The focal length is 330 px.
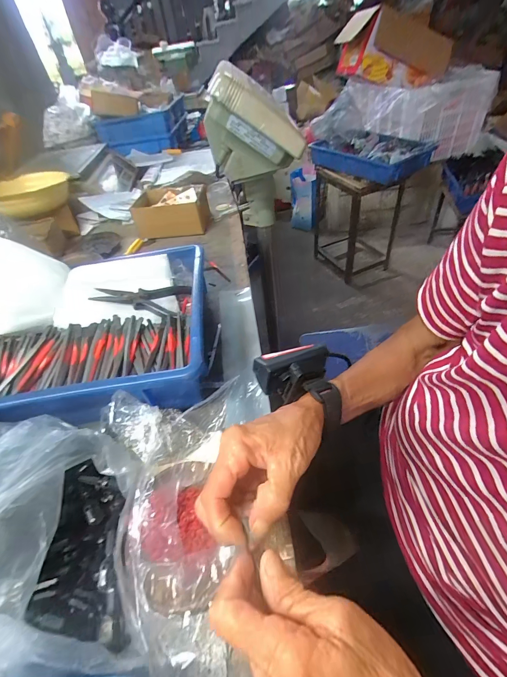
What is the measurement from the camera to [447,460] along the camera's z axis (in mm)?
268

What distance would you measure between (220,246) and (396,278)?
1.14 meters

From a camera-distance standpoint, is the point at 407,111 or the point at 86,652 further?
the point at 407,111

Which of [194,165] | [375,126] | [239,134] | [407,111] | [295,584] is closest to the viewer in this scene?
[295,584]

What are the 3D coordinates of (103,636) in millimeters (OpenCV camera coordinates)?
(-115, 227, 249)

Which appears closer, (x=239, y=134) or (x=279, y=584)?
(x=279, y=584)

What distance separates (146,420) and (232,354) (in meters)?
0.15

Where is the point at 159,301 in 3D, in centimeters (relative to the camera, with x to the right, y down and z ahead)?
(-14.6, -5.7, 50.7)

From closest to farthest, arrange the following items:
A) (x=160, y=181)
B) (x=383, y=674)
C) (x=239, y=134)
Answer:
(x=383, y=674)
(x=239, y=134)
(x=160, y=181)

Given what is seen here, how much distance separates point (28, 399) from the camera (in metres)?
0.33

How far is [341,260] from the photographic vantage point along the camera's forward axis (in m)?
1.71

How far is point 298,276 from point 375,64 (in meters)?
0.98

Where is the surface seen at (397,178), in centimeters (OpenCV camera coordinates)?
(54.2, -60.1, 122.7)

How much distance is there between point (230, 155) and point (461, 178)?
1215mm

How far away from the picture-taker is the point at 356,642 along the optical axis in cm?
15.7

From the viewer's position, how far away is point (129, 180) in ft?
3.25

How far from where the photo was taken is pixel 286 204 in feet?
7.05

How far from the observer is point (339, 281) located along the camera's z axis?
151.5 cm

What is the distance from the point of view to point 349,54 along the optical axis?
4.899 feet

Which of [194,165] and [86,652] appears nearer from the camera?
[86,652]

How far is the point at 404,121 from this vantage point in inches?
54.14

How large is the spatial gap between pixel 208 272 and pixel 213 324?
0.15 m
